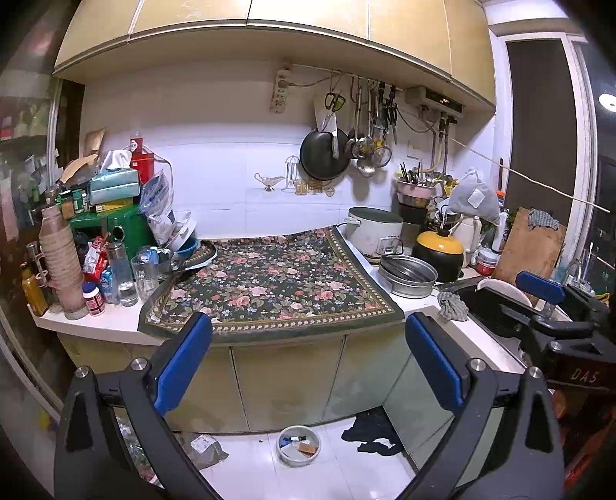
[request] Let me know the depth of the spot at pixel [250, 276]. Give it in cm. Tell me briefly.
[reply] It's roughly 77.5 cm from the lens.
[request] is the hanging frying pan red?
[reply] no, it's black.
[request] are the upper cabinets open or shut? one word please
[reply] shut
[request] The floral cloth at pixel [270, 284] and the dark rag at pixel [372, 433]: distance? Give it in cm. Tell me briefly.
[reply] The distance is about 89.8 cm.
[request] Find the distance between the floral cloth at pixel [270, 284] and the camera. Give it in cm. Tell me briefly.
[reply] Maybe 74.5 cm.
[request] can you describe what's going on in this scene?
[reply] it's a cluttered kitchen with a floral cloth spread over the counter, pots and bottles crowded on both sides, and a pan and utensils hanging on the wall. a small round bin and some dark fabric are on the white floor. black robot arms with blue parts reach in from the bottom and the right.
